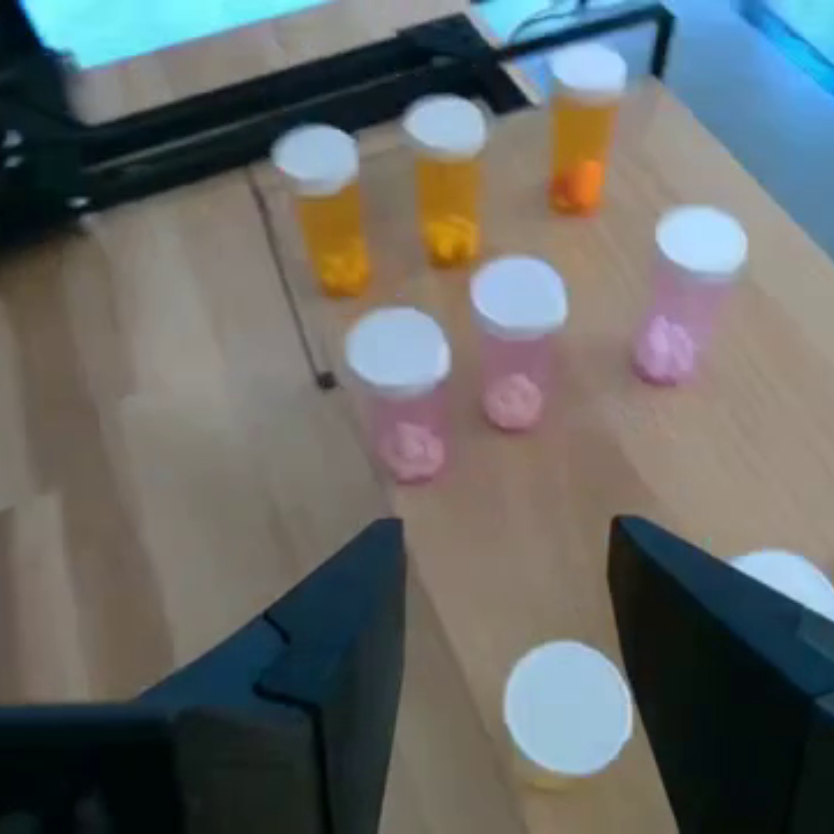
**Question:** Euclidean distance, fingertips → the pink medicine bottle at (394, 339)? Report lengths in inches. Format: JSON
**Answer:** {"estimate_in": 4.2}

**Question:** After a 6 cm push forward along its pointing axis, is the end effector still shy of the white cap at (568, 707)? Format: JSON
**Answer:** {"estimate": false}

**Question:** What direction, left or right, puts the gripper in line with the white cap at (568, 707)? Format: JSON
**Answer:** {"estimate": "right"}

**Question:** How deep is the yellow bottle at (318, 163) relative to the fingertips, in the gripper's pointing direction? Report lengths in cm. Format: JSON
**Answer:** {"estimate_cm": 16.5}

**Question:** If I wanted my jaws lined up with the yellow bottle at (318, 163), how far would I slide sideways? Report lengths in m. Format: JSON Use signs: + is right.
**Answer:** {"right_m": -0.054}

